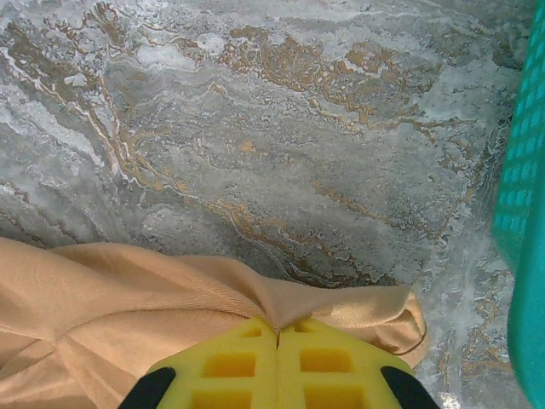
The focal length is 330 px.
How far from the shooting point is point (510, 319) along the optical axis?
0.272 ft

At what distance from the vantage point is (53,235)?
0.22m

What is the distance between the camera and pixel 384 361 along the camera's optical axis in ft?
0.21

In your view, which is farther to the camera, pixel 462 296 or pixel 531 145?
pixel 462 296

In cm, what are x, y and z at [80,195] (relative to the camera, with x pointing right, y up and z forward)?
(-12.7, 0.6, 21.7)

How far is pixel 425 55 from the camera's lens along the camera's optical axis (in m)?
0.18

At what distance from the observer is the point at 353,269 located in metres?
0.19

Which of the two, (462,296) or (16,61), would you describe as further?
(16,61)

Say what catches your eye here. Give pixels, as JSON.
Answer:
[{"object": "teal basket", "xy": [521, 213]}]

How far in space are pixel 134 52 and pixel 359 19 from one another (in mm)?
136

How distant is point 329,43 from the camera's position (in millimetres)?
185

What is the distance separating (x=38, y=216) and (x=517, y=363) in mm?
263

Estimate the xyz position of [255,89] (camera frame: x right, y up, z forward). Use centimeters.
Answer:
(-1.0, 6.7, 19.3)

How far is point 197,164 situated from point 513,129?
0.17m

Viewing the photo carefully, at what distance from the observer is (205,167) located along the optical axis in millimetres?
201

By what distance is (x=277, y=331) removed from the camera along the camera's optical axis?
7.9cm

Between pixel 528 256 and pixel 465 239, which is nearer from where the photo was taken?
pixel 528 256

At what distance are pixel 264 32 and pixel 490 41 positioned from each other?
121 millimetres
